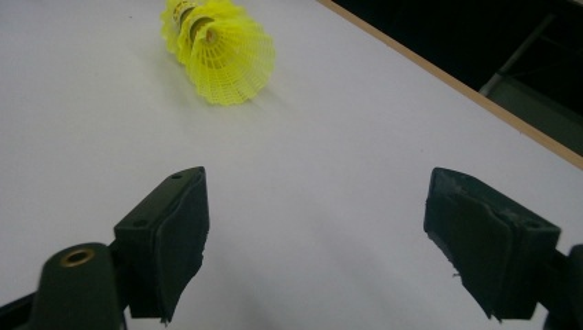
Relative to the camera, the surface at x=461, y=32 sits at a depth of 140.5 centimeters.
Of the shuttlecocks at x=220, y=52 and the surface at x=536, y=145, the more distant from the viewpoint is the surface at x=536, y=145.
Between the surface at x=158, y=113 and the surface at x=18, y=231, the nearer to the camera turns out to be the surface at x=18, y=231.
